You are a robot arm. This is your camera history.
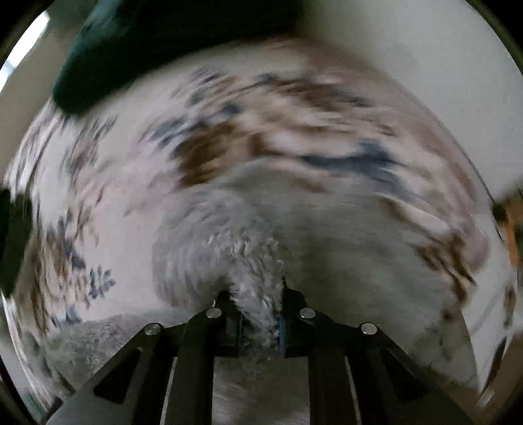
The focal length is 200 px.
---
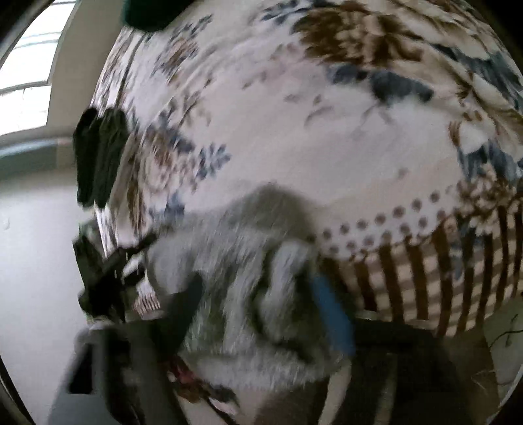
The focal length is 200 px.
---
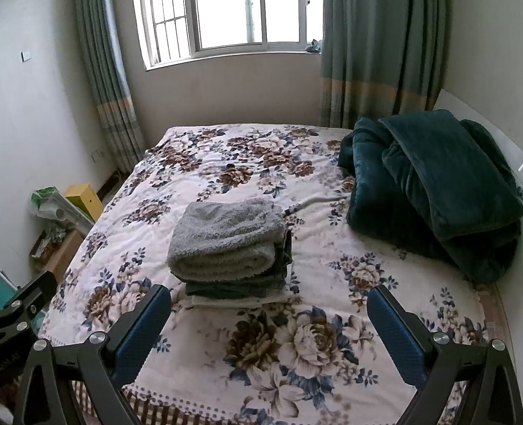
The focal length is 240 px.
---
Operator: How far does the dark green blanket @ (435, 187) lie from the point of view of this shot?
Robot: ~66.8 cm.
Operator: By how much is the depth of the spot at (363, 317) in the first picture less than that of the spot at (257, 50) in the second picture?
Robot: 8.6 cm.
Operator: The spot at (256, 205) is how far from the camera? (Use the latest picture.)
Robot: ~70.0 cm.
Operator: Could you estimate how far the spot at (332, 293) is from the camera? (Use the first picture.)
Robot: ~13.2 cm.
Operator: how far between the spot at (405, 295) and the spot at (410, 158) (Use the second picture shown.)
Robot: ~14.1 cm.
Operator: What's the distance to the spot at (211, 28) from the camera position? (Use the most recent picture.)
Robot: ~148.4 cm.
